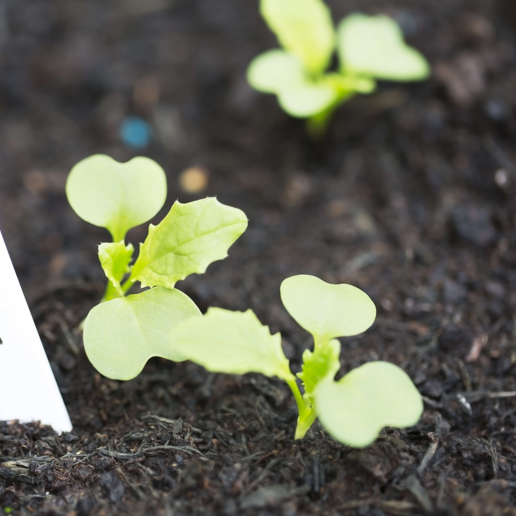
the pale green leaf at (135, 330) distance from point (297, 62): 11.9 centimetres
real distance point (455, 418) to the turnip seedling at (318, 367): 4.5 centimetres
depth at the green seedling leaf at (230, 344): 17.4 centimetres
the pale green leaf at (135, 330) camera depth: 19.1 centimetres
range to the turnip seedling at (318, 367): 18.8 centimetres
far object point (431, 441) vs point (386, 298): Point (386, 298)
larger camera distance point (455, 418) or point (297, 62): Point (297, 62)
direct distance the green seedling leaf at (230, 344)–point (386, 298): 8.1 centimetres
